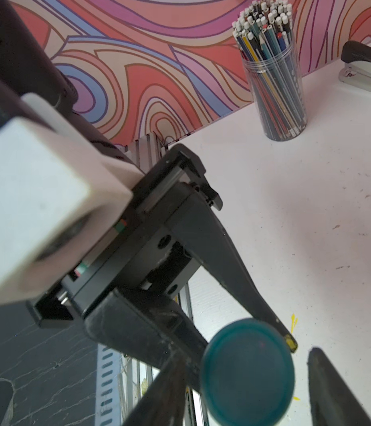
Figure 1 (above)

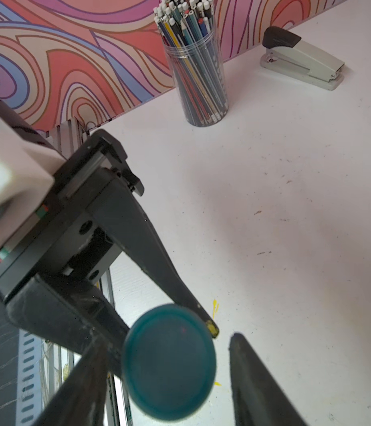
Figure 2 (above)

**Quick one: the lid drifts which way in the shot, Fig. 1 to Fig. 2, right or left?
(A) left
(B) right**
(A)

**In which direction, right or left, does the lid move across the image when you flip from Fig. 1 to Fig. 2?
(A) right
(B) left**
(B)

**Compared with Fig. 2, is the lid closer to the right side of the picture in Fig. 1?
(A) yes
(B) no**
(A)

